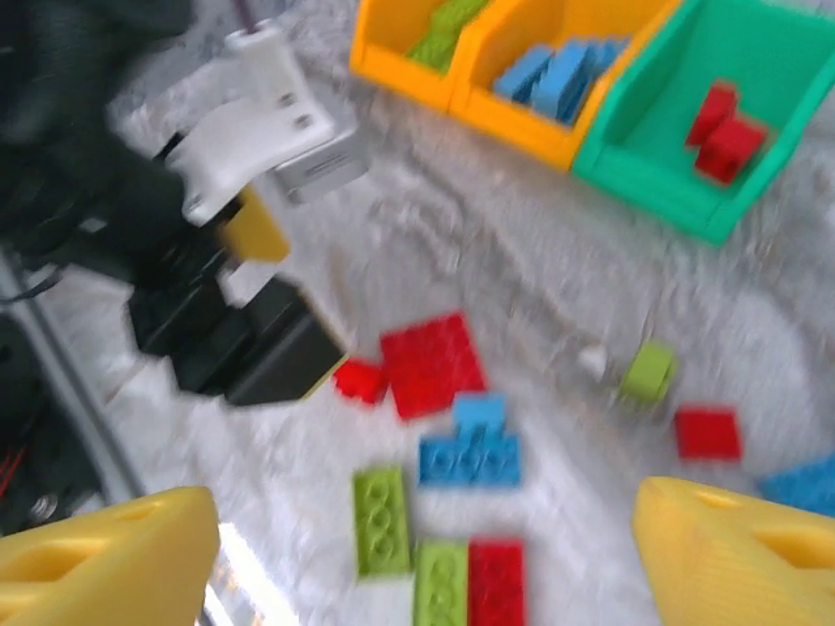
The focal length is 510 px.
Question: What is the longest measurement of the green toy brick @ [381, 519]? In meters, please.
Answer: Approx. 0.063 m

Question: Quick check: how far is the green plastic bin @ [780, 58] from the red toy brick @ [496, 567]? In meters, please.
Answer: Approx. 0.429 m

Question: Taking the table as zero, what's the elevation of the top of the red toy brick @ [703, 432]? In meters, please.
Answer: Approx. 0.019 m

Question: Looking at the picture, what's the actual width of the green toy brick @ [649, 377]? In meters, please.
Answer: Approx. 0.027 m

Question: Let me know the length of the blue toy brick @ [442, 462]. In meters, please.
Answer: Approx. 0.063 m

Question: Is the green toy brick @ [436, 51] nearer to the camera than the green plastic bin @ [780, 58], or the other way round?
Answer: The green plastic bin

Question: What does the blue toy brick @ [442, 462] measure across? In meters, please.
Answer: Approx. 0.027 m

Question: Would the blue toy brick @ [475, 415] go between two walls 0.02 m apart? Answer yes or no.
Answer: No

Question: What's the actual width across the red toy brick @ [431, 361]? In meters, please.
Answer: Approx. 0.061 m

